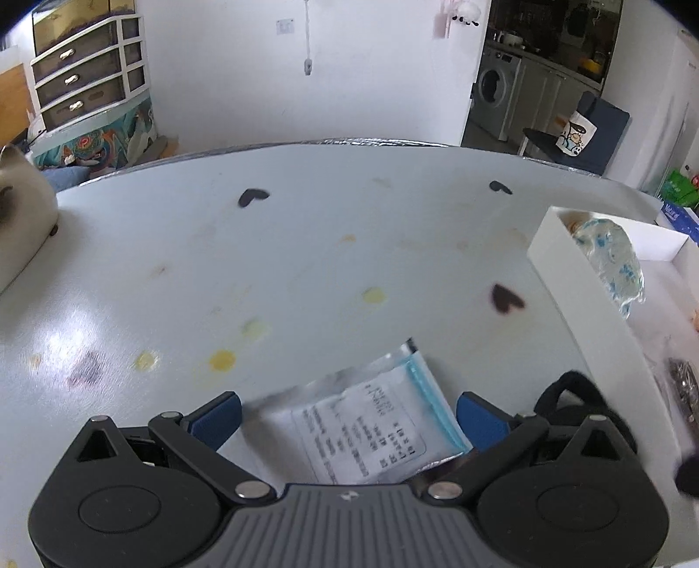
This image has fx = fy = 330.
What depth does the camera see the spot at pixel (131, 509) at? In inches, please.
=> 1.8 in
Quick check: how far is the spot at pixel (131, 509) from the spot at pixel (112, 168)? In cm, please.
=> 100.6 cm
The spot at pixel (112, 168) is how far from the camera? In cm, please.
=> 67.5 cm
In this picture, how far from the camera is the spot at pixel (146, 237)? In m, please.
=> 0.237 m
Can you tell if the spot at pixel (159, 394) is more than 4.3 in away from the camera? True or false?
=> true
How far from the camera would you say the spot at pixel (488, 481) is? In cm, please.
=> 6.1 cm
